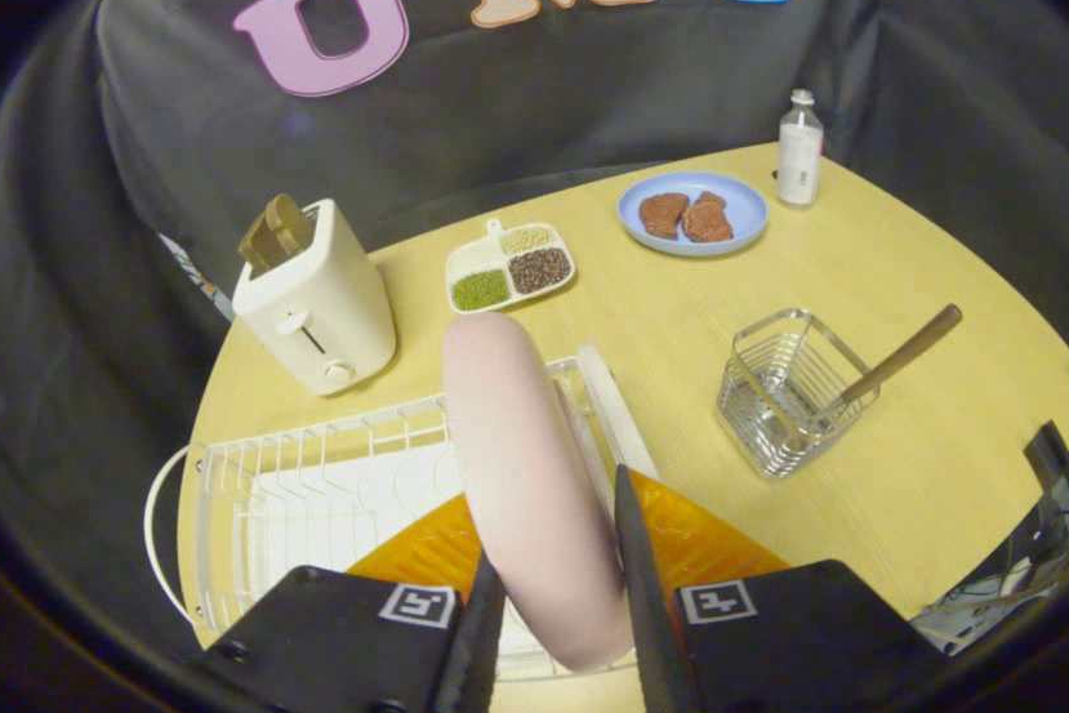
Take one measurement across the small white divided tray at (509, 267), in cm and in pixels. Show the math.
Actual span ≈ 16.8 cm
Opposite edges: (445, 281), (563, 242)
Span in the image = √((563 - 445)² + (281 - 242)²) = 124 px
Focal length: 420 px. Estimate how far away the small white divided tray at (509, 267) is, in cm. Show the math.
Depth = focal length · actual span / span in the image = 420 · 16.8 / 124 = 56.9 cm
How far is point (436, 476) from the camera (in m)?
0.335
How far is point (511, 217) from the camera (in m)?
0.688
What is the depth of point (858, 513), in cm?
24.1
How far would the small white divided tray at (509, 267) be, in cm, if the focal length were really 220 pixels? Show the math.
Depth = focal length · actual span / span in the image = 220 · 16.8 / 124 = 29.8 cm
